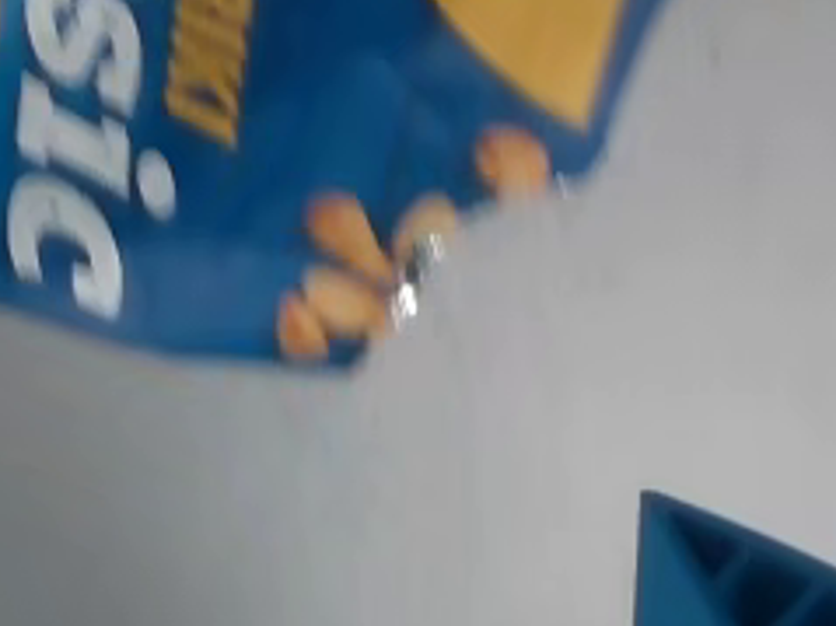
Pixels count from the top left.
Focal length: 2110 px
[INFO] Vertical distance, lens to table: 34.4 cm.
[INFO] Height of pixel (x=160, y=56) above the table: 2.0 cm.
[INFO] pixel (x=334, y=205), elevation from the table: 3.1 cm.
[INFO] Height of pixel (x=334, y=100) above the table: 2.9 cm.
